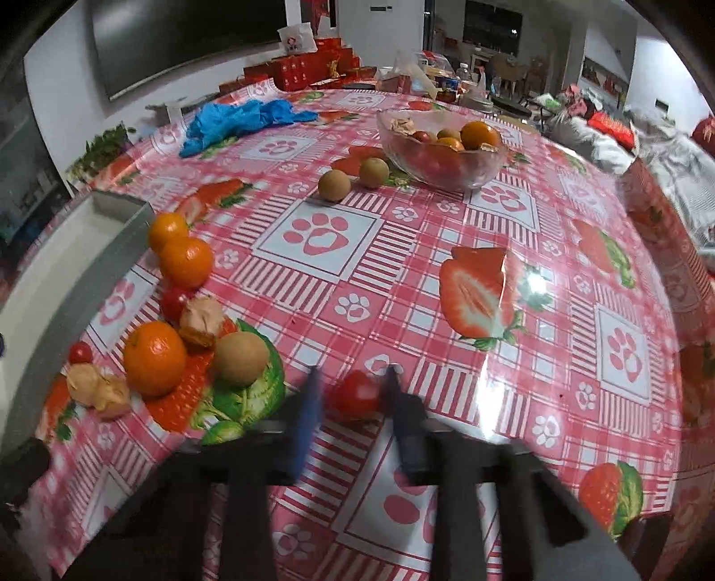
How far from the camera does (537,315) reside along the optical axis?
0.478 feet

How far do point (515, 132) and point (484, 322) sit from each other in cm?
41.6

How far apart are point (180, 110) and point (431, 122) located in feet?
6.259

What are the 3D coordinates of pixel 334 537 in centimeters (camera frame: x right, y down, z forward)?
(-0.7, 9.9, 8.6)

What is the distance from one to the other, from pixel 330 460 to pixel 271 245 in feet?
0.462

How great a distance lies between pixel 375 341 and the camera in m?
0.140

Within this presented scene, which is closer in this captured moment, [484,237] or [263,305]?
[263,305]

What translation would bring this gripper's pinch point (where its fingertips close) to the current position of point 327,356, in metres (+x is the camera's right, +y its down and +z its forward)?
(-0.013, -0.011, 0.007)

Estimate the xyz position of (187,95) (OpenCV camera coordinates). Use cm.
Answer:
(-117.9, -151.5, 127.9)

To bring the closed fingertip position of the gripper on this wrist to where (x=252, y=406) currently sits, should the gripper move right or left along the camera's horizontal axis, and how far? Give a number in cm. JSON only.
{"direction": "left", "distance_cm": 4.8}

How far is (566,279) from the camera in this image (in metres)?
0.161

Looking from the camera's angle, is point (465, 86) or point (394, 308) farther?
point (465, 86)

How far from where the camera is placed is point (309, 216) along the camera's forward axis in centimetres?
19.9

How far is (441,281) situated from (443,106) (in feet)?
1.368

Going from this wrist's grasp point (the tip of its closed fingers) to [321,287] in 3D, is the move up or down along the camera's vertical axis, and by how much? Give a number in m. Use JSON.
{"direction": "up", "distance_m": 0.047}

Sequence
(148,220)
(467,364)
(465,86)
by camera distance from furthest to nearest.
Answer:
(465,86), (148,220), (467,364)

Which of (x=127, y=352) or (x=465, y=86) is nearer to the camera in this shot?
(x=127, y=352)

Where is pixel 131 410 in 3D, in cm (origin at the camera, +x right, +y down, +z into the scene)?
(-12.9, 6.1, 11.5)

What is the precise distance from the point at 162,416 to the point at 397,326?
140 millimetres

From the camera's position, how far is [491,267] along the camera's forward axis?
0.167 metres

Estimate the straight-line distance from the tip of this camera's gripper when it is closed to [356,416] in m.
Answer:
0.025

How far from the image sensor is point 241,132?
32.1 centimetres

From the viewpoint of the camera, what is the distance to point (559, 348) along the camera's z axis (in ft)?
0.432

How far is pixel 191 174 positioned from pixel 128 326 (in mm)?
208

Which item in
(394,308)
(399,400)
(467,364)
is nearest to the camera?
(399,400)

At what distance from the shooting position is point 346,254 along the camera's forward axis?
17.5 cm

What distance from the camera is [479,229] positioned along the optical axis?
0.622 ft
